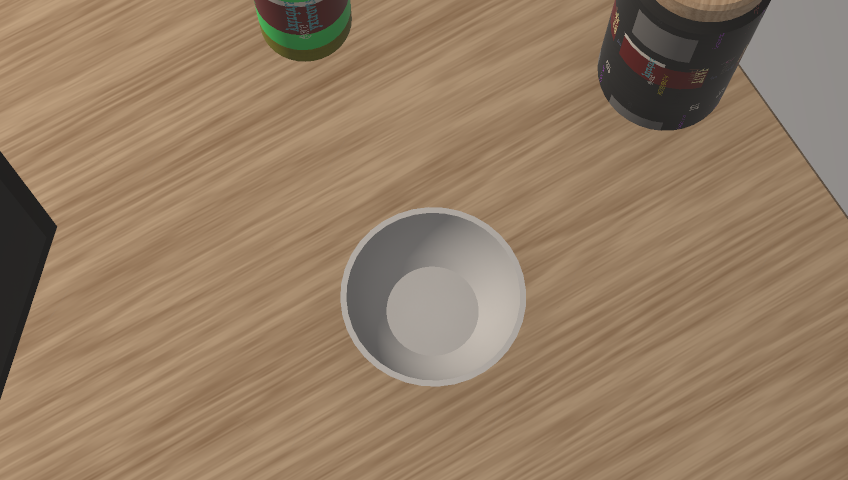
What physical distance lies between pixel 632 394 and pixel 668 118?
14.5cm

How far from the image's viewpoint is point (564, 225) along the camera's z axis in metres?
0.761

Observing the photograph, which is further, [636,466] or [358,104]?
[358,104]

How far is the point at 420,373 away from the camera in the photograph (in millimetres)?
719

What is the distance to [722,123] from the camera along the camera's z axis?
0.779 meters

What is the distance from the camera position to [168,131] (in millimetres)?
775

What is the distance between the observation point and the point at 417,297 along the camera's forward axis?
74.4 centimetres

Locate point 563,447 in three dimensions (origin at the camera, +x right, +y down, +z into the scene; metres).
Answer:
(0.070, 0.104, 0.725)

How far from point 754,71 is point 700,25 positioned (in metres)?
0.897

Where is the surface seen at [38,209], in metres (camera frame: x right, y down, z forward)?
(-0.169, -0.013, 0.635)

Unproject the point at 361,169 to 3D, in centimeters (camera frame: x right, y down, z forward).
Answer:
(-3.3, -3.8, 76.9)

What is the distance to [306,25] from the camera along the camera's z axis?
0.746 metres

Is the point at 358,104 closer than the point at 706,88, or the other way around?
the point at 706,88

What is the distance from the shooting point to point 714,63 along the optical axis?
69.2 centimetres

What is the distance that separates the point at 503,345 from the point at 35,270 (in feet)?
0.736

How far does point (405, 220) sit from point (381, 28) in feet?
0.414

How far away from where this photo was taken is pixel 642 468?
0.722m

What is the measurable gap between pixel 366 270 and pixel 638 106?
16.5 cm

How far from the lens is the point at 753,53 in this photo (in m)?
1.529

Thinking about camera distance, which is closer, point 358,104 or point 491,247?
point 491,247

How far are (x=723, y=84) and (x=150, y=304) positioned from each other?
0.314 metres
